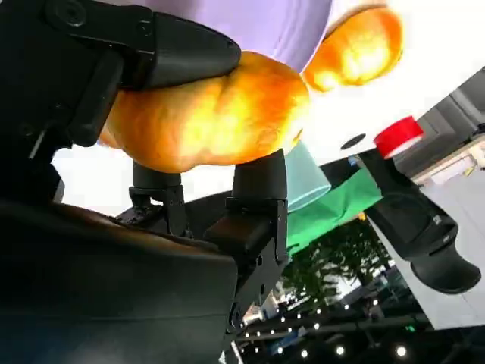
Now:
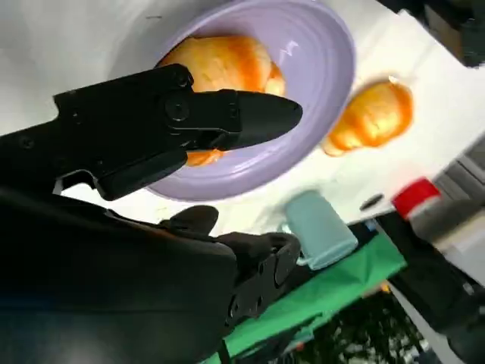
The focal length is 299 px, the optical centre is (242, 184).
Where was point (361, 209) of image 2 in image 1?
[343, 149]
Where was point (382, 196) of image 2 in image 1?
[365, 136]
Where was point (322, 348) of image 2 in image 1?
[301, 267]
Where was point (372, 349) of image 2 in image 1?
[346, 267]
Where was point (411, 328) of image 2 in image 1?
[381, 250]
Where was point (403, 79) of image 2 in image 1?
[398, 4]
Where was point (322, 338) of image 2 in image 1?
[300, 260]
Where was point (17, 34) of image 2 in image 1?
out of view
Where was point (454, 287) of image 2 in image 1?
[424, 218]
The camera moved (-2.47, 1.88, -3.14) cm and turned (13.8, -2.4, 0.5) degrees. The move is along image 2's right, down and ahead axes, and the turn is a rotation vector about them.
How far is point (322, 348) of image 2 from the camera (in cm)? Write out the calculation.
Same point in image 1: (301, 267)
Lens distortion: small
Corrected for the turn = (301, 267) rotated by (-13.8, 2.4, -0.5) degrees = (322, 353)
Parallax in y = 353 - 348 = 5 px, too small to triangulate
Depth ≈ 422.6 cm
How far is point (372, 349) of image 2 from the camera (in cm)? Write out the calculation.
Same point in image 1: (346, 267)
Lens distortion: small
Corrected for the turn = (346, 267) rotated by (-13.8, 2.4, -0.5) degrees = (373, 353)
Parallax in y = 353 - 349 = 4 px, too small to triangulate
Depth ≈ 416.1 cm
